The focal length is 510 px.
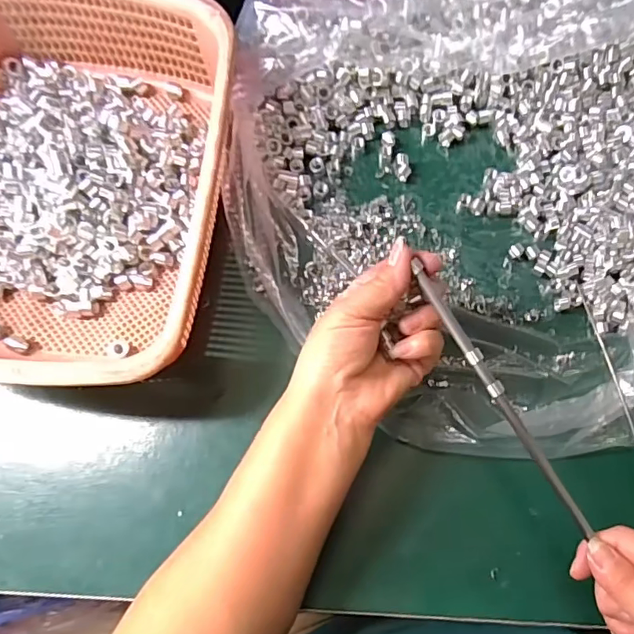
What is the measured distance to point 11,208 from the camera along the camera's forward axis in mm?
445

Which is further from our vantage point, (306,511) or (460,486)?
(460,486)

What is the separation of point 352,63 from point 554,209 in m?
0.204

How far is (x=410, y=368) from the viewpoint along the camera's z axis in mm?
342

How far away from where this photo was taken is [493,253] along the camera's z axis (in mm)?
426

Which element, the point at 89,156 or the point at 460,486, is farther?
the point at 89,156

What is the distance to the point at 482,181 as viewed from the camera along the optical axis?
0.449 metres

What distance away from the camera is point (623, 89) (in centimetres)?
42.1

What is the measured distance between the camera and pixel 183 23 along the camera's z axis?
17.54 inches

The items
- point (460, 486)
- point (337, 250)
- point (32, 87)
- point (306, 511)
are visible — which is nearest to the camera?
point (306, 511)

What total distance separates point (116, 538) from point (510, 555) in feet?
0.952

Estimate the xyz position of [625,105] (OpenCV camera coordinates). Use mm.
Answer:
(264, -177, 418)

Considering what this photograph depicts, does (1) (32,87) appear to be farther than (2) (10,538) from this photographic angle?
Yes

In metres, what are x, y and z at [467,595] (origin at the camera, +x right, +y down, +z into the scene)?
(0.113, 0.210, 0.341)

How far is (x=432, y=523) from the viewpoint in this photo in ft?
1.184

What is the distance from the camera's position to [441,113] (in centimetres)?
46.4

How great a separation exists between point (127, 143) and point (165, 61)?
78 mm

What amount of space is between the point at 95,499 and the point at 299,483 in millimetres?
169

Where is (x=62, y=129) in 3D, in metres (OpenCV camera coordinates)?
(-0.176, -0.131, 0.457)

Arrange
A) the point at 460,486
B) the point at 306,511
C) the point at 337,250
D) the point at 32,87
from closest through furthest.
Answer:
1. the point at 306,511
2. the point at 460,486
3. the point at 337,250
4. the point at 32,87

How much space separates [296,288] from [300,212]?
0.214 ft

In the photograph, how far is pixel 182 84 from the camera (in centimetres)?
48.8

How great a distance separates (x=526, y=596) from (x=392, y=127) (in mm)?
404
